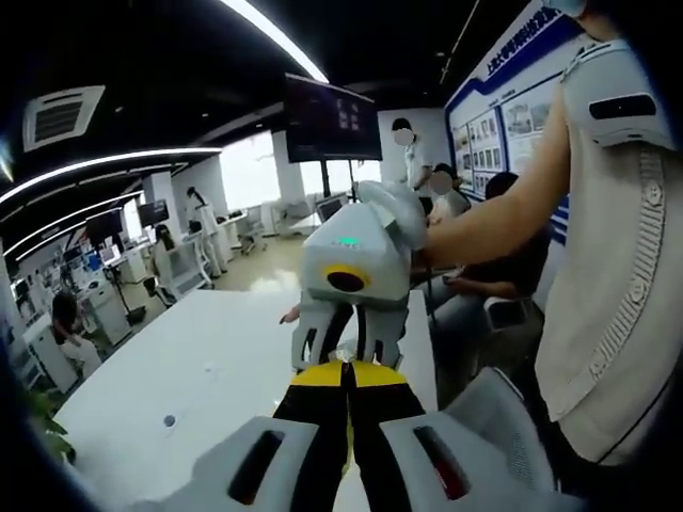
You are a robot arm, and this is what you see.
<question>How far away does the surface at (x=448, y=125) sit from the point where this was shot? [feet]</question>
<answer>11.8 feet</answer>
<question>What's the z-distance of the surface at (x=378, y=271) from the camera? [feet]</question>
<answer>0.4 feet</answer>
<question>How far does the surface at (x=205, y=186) lie from the point of view of this shot? [feet]</question>
<answer>17.1 feet</answer>
<question>In terms of distance to the camera, which is greater: the surface at (x=237, y=201) or the surface at (x=287, y=425)?</question>
<answer>the surface at (x=237, y=201)</answer>
